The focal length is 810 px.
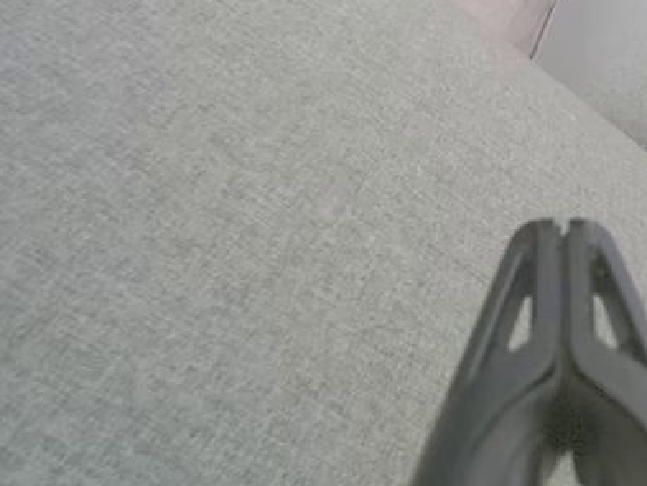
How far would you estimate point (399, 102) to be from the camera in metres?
0.279

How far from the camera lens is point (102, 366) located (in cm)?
16.9

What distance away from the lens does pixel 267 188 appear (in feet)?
0.718

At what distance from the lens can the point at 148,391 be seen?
0.557ft

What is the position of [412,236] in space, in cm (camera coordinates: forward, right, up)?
(23.4, 2.5, 0.2)

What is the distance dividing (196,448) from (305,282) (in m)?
0.051

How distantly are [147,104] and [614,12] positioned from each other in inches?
28.26

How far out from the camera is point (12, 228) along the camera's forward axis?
0.588ft

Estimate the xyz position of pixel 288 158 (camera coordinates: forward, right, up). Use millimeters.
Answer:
(231, -9, 23)

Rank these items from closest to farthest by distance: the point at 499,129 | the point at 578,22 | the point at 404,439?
the point at 404,439
the point at 499,129
the point at 578,22

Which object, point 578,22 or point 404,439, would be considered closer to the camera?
point 404,439

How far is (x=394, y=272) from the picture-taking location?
22.0cm

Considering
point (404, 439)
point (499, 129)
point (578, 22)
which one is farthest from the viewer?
point (578, 22)

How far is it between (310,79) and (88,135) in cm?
8.0

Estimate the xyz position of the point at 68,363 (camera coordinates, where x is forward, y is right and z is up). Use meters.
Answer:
(0.167, -0.045, -0.022)

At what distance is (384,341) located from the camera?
20.3 cm

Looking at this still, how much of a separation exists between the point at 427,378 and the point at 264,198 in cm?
6.1

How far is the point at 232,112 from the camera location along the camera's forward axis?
231mm

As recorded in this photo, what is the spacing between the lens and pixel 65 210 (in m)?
0.187

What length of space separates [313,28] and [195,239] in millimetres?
116

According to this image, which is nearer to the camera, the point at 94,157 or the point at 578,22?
the point at 94,157

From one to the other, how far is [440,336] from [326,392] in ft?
0.131
